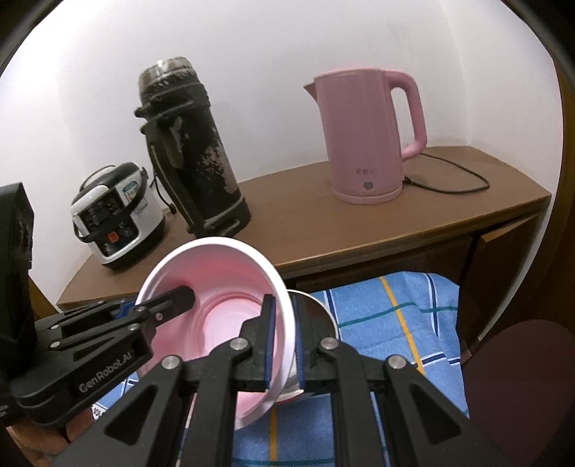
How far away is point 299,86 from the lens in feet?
1.551

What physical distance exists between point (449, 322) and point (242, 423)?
28.2cm

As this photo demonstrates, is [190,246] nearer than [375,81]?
Yes

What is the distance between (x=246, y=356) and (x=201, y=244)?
0.084 metres

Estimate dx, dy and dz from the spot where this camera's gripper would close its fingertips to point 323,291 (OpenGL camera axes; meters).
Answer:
(0.058, -0.026, -0.164)

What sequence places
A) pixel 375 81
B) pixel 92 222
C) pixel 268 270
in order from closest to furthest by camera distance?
pixel 268 270
pixel 375 81
pixel 92 222

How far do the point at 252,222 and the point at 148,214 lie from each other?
0.232 m

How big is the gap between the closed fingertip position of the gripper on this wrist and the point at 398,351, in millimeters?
160

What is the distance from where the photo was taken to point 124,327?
84 mm

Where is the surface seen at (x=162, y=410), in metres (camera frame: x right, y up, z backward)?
(-0.034, -0.048, -0.043)

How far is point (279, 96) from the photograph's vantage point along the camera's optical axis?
0.489 m

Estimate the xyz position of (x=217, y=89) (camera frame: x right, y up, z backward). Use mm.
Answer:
(-168, 423, -470)

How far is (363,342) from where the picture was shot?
0.711 ft

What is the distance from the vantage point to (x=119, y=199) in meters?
0.346

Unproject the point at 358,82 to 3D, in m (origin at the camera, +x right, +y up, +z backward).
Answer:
(0.117, 0.245, -0.247)

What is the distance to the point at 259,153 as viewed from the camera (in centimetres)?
58.7

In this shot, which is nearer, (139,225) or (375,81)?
(375,81)

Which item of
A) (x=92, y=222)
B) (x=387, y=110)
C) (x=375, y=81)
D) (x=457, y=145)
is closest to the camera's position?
(x=375, y=81)

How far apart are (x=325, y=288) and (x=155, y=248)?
37.6cm

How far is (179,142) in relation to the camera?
278 mm

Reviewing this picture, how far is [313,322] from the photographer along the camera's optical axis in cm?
9.7

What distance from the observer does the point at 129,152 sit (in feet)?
1.788

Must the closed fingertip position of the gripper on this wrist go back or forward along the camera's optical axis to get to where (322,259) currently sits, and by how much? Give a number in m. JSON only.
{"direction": "forward", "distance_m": 0.157}

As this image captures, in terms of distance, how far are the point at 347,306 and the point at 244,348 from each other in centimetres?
21.3

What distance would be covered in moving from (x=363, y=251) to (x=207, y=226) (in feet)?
0.792

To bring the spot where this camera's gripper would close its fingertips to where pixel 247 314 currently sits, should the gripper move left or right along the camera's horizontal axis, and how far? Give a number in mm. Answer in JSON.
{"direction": "left", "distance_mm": 25}

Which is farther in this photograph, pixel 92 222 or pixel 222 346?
pixel 92 222
